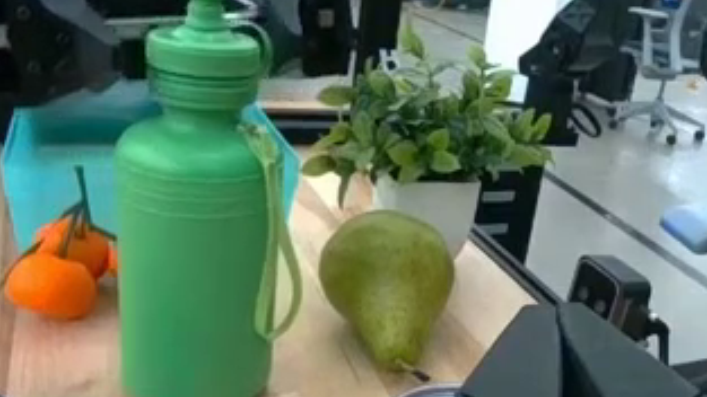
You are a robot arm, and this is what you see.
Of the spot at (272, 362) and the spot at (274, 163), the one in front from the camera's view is the spot at (274, 163).
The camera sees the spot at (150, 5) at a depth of 0.374 m.
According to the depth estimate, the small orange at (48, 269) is 0.430 m from the camera.
